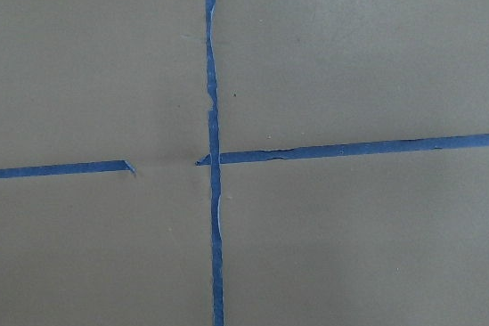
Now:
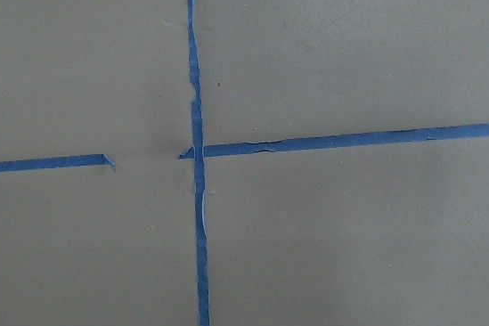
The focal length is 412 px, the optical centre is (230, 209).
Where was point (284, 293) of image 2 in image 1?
[296, 294]
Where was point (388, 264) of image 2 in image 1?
[396, 268]
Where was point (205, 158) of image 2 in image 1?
[221, 164]
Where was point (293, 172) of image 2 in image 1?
[305, 179]
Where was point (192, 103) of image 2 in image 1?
[210, 113]
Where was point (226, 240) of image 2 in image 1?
[240, 243]
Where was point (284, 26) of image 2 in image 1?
[297, 40]
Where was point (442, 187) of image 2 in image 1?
[448, 194]
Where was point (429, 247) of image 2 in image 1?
[436, 251]
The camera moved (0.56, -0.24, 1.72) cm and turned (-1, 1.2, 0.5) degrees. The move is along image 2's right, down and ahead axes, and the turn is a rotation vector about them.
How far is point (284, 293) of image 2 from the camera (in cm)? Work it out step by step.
In image 1: (296, 294)
Lens distortion: small
Without the rotation = (296, 294) rotated by (1, -1.2, -0.5) degrees = (288, 286)
Disparity in y = 286 - 293 = -7 px, too small to triangulate
Estimated depth ~ 35.1 cm
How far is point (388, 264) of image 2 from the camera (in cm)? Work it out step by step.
In image 1: (396, 268)
Lens distortion: small
Without the rotation = (396, 268) rotated by (1, -1.2, -0.5) degrees = (386, 259)
Disparity in y = 259 - 264 = -5 px, too small to triangulate
Estimated depth ~ 33.5 cm
